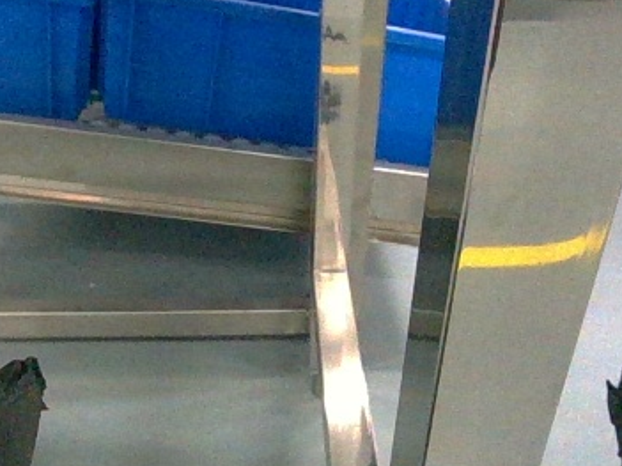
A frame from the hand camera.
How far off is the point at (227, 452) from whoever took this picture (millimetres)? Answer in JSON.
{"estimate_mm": 807}
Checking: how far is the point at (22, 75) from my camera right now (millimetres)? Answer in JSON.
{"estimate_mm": 810}
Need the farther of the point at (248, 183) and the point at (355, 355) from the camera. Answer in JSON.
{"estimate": "point at (248, 183)"}
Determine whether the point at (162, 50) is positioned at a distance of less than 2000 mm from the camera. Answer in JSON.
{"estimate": true}
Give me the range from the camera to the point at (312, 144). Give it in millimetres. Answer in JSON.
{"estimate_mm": 901}
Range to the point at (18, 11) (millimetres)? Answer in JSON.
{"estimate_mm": 767}
